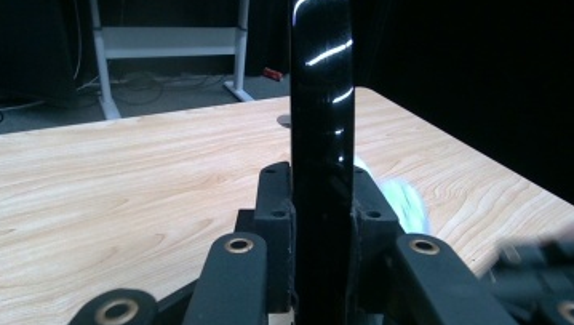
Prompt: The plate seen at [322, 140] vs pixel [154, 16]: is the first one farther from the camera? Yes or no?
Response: no

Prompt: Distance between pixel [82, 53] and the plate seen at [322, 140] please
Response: 194.8 centimetres

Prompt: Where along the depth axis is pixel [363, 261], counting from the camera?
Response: 8.0 centimetres

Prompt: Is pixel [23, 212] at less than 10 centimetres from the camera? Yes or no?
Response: no

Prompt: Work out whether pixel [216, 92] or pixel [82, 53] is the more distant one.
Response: pixel [216, 92]

